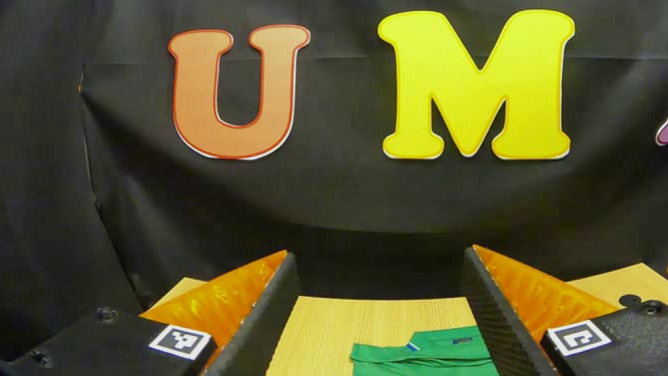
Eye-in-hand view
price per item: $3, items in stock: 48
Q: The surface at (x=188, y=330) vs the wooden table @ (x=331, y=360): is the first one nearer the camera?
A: yes
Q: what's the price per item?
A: the price is $3 per item.
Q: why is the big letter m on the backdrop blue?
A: it's not blue, it's yellow
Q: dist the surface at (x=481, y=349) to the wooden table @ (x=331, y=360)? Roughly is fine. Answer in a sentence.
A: That's roughly 0.24 meters.
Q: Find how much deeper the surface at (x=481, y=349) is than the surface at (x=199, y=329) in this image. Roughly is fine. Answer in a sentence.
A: The gap is 0.35 meters.
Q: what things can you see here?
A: gripper jaws, square markers, green cloth, wooden table, black backdrop, big letters
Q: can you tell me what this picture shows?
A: a gripper with two open jaws is over a light wooden table with a folded green cloth on it, in front of a black backdrop with big colorful letters.
